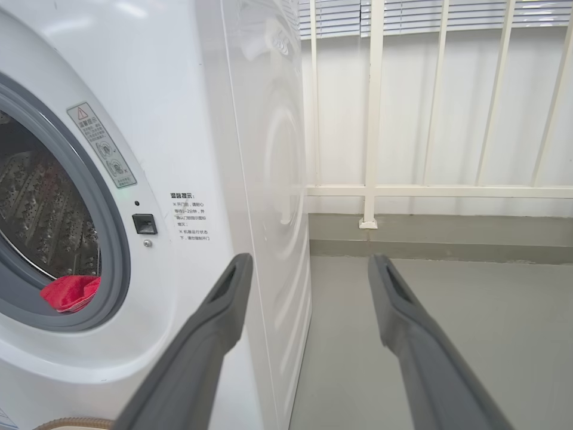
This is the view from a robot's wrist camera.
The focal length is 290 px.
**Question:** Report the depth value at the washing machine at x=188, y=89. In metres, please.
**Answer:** 0.231 m.

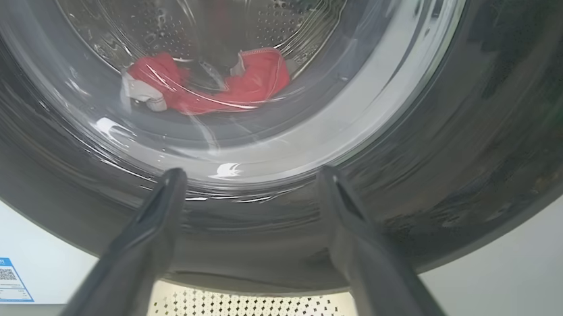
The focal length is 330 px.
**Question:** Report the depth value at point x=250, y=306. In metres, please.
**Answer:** 0.470 m.

